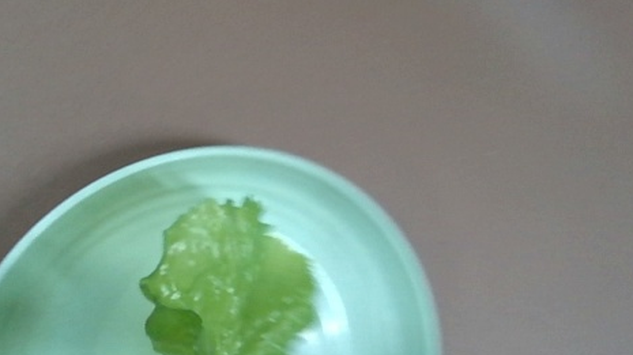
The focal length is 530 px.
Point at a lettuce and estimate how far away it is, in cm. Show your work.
Position in the image: (230, 306)
Edges: (146, 297), (305, 329)
Span in the image = √((305 - 146)² + (329 - 297)²) = 162 px
Real span ≈ 6.0 cm
Distance = focal length × real span / span in the image = 530 × 6.0 / 162 = 19.6 cm
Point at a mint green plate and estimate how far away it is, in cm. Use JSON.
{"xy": [46, 354], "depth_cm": 19.4}
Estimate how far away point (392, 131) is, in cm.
25.0
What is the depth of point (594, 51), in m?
0.292
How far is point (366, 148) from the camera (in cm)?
24.6
